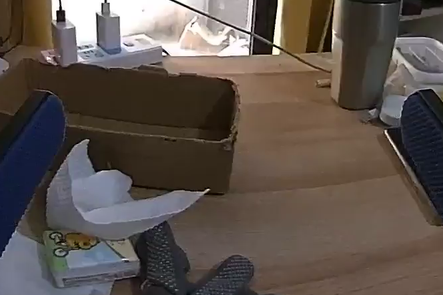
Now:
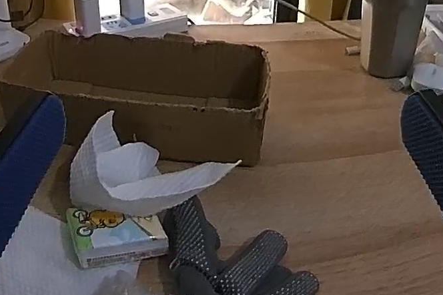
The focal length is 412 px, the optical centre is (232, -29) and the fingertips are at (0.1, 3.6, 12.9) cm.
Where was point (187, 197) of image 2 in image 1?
[158, 222]
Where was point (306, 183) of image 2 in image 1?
[275, 211]
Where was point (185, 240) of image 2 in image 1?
[155, 263]
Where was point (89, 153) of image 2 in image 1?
[64, 178]
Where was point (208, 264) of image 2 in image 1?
[177, 285]
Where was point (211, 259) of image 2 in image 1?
[180, 281]
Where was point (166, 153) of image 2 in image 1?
[139, 181]
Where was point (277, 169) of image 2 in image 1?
[246, 197]
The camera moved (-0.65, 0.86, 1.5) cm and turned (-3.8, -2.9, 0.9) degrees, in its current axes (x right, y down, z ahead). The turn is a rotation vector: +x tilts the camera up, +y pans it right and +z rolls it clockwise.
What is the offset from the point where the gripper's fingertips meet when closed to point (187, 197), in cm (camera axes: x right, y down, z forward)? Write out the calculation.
In image 1: (158, 222)
Lens distortion: too large to triangulate
Depth by eye ≈ 25.1 cm
Right of the camera ≈ -3.0 cm
Down from the camera ≈ 15.4 cm
From the fingertips = (right, down, depth) - fingertips = (-3.0, 15.4, 25.1) - (0.1, 3.6, 12.9) = (-3.1, 11.8, 12.2) cm
If I closed now, would that point be between the fingertips? no
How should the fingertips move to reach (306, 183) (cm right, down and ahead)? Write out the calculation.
In image 1: (275, 211)
Lens distortion: too large to triangulate
Depth by eye ≈ 32.1 cm
Right of the camera ≈ 6.5 cm
Down from the camera ≈ 18.5 cm
From the fingertips = (right, down, depth) - fingertips = (6.5, 18.5, 32.1) - (0.1, 3.6, 12.9) = (6.4, 14.9, 19.2) cm
If I closed now, would that point be between the fingertips? no
